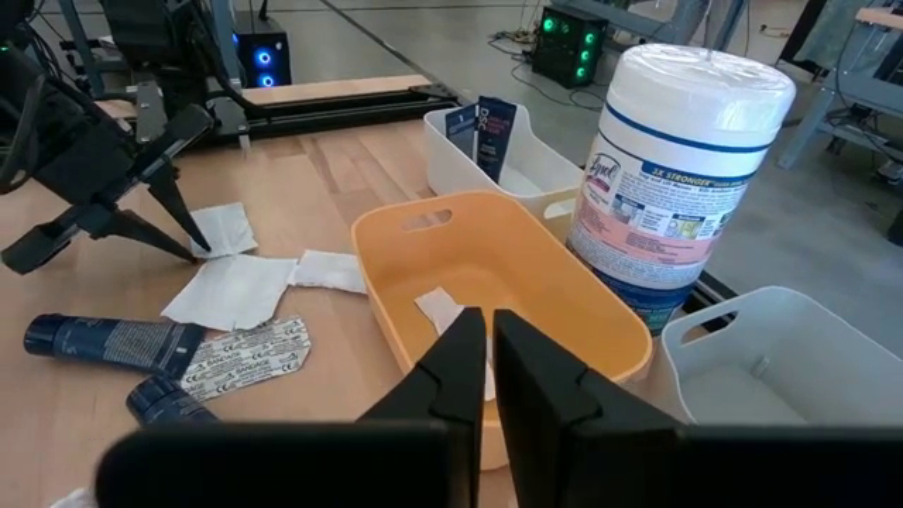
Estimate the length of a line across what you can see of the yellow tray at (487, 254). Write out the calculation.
Real size ≈ 18.9 cm
Edge pixels: (365, 278), (607, 288)
Size in the image = √((607 − 365)² + (288 − 278)²) = 242 px
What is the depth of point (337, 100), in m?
0.683
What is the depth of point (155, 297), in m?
0.377
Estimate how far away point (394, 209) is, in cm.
36.3
